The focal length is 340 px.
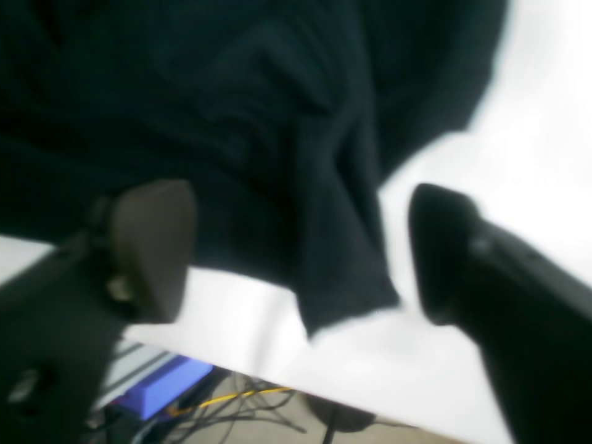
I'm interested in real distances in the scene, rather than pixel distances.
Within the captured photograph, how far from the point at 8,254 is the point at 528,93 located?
37.9 centimetres

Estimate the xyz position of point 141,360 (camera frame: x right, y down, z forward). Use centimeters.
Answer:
(-17.6, 15.8, 38.4)

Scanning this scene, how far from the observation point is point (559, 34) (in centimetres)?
17.2

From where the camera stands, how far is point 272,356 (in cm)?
21.6

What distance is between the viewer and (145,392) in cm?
39.1

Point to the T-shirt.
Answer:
[248,123]

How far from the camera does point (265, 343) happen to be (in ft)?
0.711

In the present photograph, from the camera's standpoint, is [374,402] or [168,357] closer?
[374,402]

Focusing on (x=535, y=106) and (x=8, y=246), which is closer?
(x=535, y=106)

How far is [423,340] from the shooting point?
7.51 inches

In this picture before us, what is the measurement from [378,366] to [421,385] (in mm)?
25

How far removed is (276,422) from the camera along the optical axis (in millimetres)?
1106

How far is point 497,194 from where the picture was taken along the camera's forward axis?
0.186 metres

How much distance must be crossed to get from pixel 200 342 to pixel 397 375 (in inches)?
5.02

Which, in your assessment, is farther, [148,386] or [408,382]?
[148,386]

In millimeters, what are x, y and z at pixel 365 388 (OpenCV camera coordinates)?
(42, 99, 201)

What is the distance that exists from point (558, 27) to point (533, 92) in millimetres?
34

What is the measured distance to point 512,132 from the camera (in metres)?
0.182
